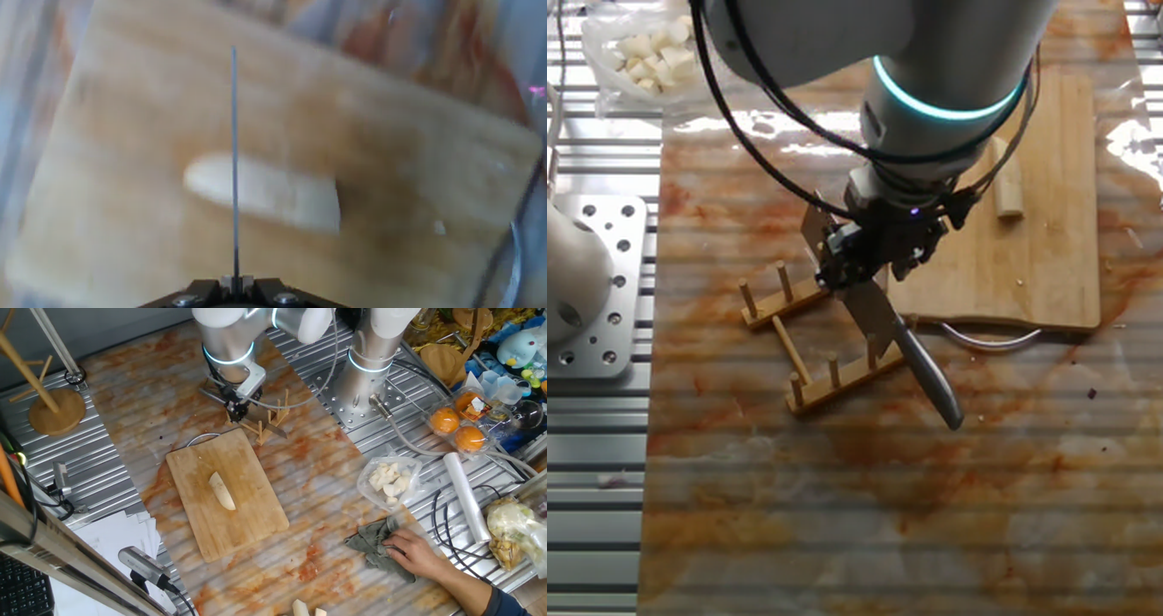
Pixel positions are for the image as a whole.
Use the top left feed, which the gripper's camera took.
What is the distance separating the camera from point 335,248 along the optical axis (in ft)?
1.259

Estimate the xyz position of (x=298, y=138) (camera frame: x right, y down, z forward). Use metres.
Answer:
(0.017, -0.011, 0.376)

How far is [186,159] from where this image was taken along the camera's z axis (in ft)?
1.220

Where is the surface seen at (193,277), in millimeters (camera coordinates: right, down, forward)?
(-58, 89, 378)

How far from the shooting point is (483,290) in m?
0.407

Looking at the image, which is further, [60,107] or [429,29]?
[429,29]

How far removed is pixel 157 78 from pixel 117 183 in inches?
3.17

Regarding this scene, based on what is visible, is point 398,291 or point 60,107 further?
point 398,291

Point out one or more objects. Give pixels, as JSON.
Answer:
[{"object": "blade", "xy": [234, 159]}]

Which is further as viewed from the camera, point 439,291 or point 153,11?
point 439,291

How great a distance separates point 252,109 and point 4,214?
7.91 inches

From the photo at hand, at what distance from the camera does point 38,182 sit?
366 mm

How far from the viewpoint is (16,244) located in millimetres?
369

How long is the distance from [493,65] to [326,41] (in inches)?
4.88

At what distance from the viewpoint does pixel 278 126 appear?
374mm

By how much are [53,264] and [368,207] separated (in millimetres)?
229

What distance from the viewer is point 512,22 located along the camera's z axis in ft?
1.293

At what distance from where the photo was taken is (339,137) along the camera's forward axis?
37.7cm
